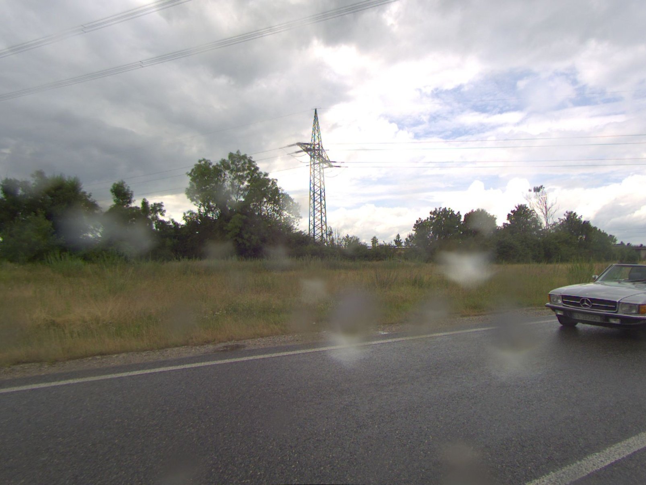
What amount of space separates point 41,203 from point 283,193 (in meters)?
25.3

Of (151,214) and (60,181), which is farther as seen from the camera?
(151,214)

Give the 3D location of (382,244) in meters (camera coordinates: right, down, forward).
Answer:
(9.42, 0.28, 62.49)

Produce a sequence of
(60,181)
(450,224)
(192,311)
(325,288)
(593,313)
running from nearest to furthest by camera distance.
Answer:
(593,313)
(192,311)
(325,288)
(60,181)
(450,224)

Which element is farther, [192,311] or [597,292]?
[192,311]

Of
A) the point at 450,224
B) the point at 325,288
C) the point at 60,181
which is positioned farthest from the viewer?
the point at 450,224

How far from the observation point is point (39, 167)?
37103mm

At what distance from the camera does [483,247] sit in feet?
246

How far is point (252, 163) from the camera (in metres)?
45.6

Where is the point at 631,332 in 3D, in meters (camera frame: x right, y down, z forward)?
(5.70, 1.60, 7.41)

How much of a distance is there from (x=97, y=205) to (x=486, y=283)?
1844 inches

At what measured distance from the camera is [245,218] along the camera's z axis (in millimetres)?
44067

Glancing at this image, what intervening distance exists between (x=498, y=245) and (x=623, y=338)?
246ft

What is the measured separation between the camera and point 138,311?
861 cm

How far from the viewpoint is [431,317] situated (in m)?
8.59

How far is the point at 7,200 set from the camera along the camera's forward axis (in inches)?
1380

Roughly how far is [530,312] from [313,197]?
55.3 m

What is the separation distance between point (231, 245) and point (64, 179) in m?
17.4

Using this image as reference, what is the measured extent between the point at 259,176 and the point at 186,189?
8.17 m

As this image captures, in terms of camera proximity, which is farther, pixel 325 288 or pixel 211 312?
pixel 325 288

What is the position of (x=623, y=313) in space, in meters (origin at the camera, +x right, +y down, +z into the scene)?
(5.53, 1.26, 7.37)

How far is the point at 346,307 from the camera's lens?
1004 centimetres

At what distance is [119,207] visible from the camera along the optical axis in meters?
39.3
